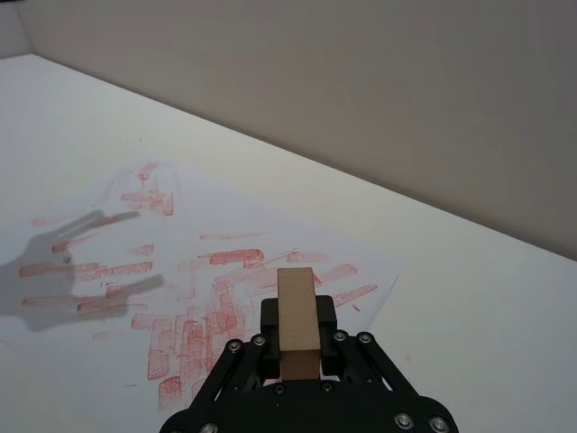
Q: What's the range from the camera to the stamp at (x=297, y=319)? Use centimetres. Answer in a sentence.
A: The camera is separated from the stamp at (x=297, y=319) by 15.0 centimetres.
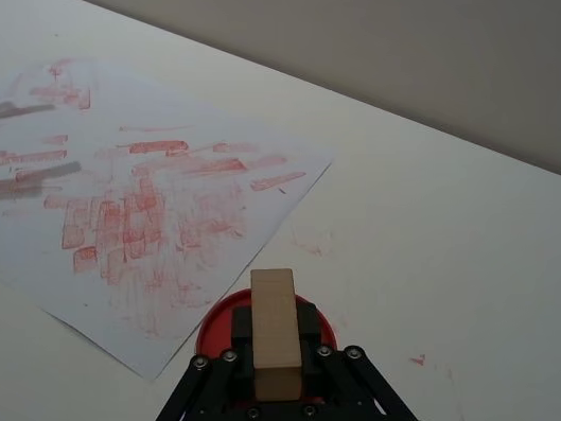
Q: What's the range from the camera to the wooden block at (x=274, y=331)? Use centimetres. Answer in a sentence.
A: The camera is separated from the wooden block at (x=274, y=331) by 15.0 centimetres.
